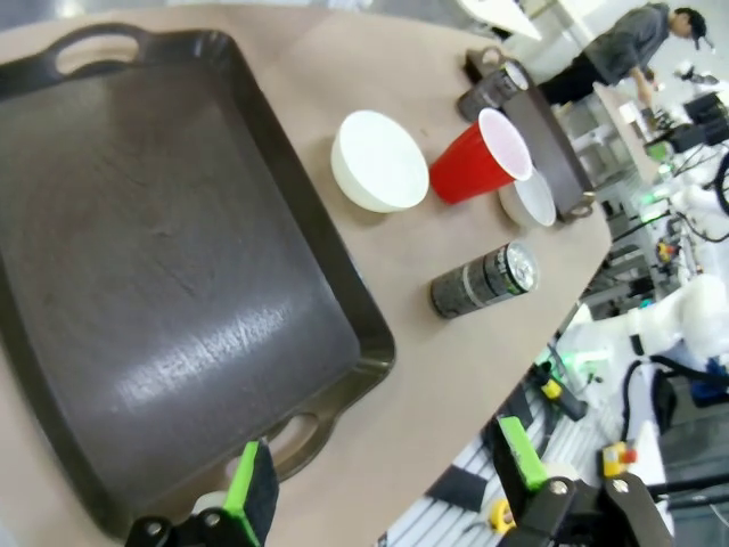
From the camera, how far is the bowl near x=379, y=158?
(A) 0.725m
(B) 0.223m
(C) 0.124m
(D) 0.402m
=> (D)
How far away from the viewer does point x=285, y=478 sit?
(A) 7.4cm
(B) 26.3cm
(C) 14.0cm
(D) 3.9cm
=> (B)
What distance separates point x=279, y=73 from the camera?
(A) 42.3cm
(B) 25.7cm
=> (A)
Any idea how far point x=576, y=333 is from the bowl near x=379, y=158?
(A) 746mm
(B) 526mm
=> (A)
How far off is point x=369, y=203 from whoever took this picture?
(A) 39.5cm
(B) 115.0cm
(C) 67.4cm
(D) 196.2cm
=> (A)
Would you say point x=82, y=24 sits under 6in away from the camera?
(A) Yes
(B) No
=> (B)
